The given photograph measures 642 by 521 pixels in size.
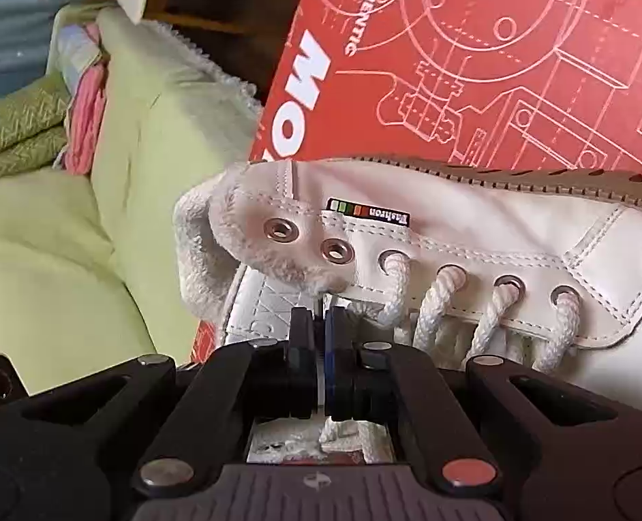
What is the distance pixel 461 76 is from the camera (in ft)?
0.753

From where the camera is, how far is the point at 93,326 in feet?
4.132

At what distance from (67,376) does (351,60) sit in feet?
3.653

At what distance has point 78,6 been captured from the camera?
5.721ft

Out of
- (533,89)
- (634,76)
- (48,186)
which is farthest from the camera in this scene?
(48,186)

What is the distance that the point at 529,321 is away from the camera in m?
0.122

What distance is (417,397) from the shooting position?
0.258ft

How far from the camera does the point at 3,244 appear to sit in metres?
1.345

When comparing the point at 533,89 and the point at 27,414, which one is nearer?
the point at 27,414

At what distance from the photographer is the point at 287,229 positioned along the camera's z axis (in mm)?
134

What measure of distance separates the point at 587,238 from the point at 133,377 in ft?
0.427

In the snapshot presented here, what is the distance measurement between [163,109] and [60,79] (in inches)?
35.01

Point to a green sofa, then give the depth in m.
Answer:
(85, 210), 1.593 m

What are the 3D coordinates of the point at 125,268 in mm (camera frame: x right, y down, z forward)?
(-578, 32, 1434)

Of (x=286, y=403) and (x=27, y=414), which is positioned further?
(x=286, y=403)

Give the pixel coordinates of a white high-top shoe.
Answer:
(528, 263)

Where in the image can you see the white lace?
[432,304]

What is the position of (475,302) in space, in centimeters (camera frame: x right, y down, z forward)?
(3.9, 1.1, 12.6)

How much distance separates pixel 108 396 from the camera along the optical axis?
80 mm

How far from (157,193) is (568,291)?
1.192 meters
